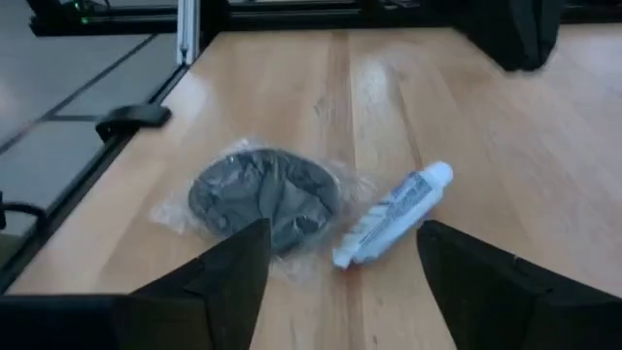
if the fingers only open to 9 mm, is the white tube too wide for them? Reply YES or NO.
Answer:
YES.
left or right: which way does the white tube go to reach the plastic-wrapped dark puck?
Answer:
Left.
